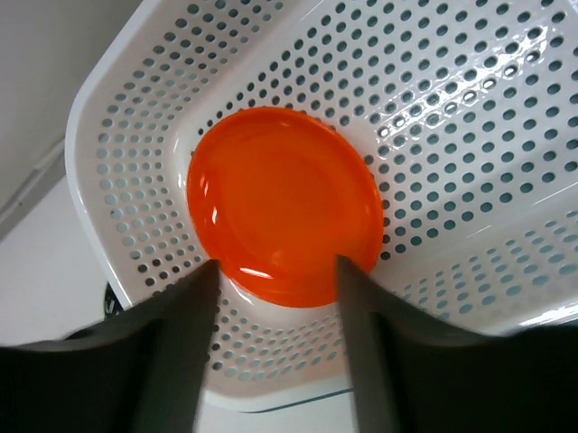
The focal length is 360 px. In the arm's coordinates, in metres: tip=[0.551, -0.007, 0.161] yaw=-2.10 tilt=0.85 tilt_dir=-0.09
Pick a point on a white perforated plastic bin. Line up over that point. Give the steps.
White perforated plastic bin: at (452, 95)
Spot straight below the gripper: (351, 228)
Offset right in the image ≈ 0.060 m
Offset up in the image ≈ 0.084 m
Image right, in the arm's axes = (cos(yaw), sin(yaw)) = (cos(-2.10), sin(-2.10)) = (-0.505, -0.863)
Image up, in the arm's axes = (-sin(yaw), cos(yaw)) = (0.863, -0.505)
Move = offset right * image right + offset up * image up = 0.060 * (-0.505, -0.863) + 0.084 * (0.863, -0.505) = (0.042, -0.094) m
New position = tip + move = (0.551, -0.007) + (0.042, -0.094) = (0.593, -0.101) m
Distance to move = sqrt(0.042^2 + (-0.094)^2) = 0.103 m
Lined up to begin with (within 0.02 m)? 0.103 >= 0.02, so no
